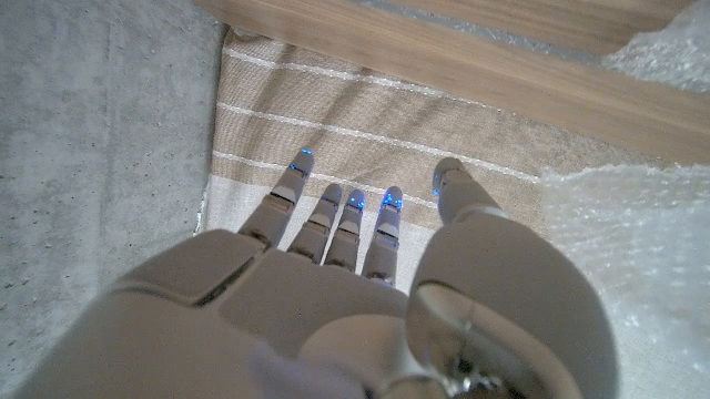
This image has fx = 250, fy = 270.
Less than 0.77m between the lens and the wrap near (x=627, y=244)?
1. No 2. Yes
2

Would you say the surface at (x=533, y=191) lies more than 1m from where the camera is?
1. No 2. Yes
1

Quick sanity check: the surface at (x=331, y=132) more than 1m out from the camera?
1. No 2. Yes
1

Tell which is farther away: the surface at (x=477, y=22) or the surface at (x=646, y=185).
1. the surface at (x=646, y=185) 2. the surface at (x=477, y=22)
1

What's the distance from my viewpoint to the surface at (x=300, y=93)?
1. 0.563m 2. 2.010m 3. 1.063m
1

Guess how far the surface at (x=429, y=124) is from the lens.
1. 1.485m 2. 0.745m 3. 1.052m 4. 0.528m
4

